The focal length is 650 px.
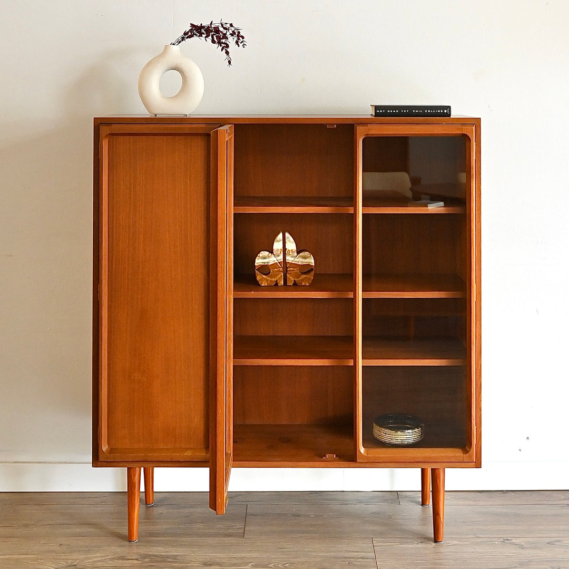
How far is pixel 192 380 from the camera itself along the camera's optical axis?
1892mm

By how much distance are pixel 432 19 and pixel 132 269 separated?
1.39m

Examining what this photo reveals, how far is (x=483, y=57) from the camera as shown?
2.30 metres

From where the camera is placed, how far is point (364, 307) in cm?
202

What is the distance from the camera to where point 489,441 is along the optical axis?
2.42 m

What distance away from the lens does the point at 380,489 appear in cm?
243

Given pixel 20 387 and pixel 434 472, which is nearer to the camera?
pixel 434 472

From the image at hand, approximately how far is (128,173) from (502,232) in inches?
53.1

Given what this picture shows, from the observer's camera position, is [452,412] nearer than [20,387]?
Yes

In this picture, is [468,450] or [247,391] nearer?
[468,450]

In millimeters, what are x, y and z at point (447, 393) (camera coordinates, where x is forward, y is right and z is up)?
(2043, 514, -344)

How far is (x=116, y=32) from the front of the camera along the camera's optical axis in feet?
7.54

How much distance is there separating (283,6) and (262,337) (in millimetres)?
1183

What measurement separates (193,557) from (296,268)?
962 millimetres

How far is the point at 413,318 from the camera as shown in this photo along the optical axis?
2045 millimetres

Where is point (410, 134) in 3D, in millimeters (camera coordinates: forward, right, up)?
(1957, 381, 454)

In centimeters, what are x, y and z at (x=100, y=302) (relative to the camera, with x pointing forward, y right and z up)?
(188, -54, -5)

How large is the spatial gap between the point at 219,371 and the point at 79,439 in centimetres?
103

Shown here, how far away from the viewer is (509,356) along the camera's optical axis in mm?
2395

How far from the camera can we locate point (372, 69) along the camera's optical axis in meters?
2.32

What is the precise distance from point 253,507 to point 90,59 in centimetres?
170
